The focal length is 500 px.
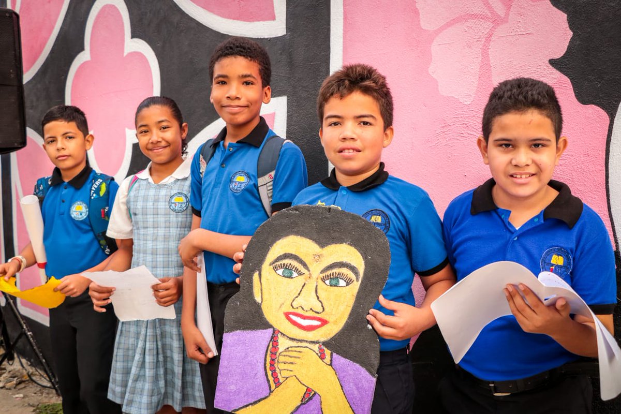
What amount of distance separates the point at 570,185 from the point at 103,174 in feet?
6.96

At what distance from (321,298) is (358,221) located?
215 millimetres

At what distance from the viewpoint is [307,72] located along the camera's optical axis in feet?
7.59

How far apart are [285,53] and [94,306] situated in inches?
57.5

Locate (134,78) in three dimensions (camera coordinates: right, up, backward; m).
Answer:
(-1.13, 0.83, -3.22)

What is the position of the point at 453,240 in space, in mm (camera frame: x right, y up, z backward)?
(411, -97, -1431)

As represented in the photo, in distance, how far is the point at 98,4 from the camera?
346 centimetres

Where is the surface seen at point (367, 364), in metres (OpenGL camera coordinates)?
(0.14, -0.37, -1.19)

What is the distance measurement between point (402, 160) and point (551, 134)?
2.65 feet

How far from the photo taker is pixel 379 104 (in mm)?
1429

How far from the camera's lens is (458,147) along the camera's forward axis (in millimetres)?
1875

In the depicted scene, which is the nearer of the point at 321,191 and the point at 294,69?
the point at 321,191

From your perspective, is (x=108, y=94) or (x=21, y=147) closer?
(x=21, y=147)

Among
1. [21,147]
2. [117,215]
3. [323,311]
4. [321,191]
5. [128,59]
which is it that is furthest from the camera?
[128,59]

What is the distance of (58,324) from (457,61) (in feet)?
7.24

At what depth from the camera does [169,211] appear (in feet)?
6.83

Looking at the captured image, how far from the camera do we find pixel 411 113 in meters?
2.00

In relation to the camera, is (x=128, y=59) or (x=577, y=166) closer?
(x=577, y=166)

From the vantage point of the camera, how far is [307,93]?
7.61 ft

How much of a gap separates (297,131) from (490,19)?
971 mm

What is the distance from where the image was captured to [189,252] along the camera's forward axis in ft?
5.71

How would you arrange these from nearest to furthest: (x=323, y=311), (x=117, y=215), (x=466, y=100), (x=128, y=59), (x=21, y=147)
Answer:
(x=323, y=311) → (x=466, y=100) → (x=117, y=215) → (x=21, y=147) → (x=128, y=59)

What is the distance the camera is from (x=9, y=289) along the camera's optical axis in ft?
7.37
